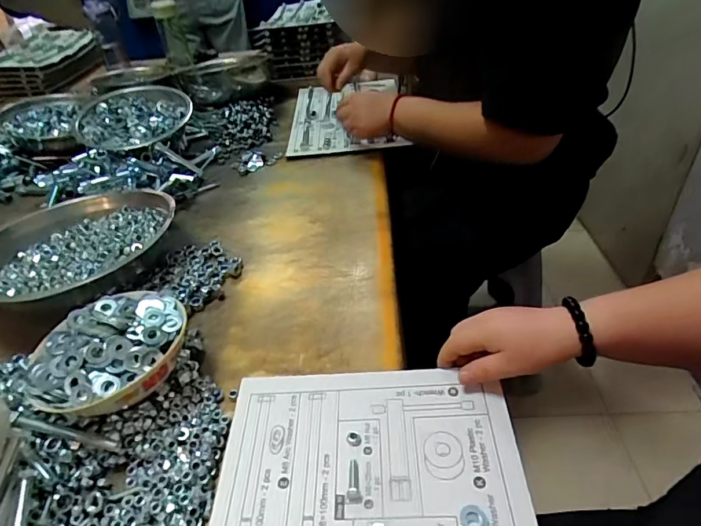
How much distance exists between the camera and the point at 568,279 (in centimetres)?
167.6

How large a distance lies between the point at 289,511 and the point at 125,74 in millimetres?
1212

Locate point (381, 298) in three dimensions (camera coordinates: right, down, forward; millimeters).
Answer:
(36, 41, 529)

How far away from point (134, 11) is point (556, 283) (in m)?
2.457

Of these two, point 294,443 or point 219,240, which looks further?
point 219,240

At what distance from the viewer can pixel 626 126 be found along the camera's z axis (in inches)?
48.27

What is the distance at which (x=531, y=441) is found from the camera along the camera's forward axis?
1172 mm

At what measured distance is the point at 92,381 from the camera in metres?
0.388

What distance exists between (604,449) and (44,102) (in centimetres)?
159.2

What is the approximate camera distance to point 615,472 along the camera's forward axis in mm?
1140

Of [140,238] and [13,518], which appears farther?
[140,238]

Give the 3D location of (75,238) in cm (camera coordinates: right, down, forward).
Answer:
(-37.1, -3.2, 61.1)

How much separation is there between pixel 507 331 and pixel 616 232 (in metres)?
1.448

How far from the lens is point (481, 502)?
0.334m

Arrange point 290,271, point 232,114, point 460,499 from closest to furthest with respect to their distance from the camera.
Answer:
point 460,499
point 290,271
point 232,114

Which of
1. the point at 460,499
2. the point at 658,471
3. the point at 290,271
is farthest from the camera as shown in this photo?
the point at 658,471

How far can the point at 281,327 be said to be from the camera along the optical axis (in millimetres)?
512

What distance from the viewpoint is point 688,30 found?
996 mm

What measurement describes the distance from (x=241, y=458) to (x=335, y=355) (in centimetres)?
13.3

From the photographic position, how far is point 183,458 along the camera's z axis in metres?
0.382

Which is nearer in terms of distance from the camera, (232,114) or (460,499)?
(460,499)

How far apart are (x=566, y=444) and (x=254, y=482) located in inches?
41.70

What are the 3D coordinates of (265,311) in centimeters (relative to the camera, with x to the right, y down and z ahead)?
(-10.1, 5.8, 53.7)
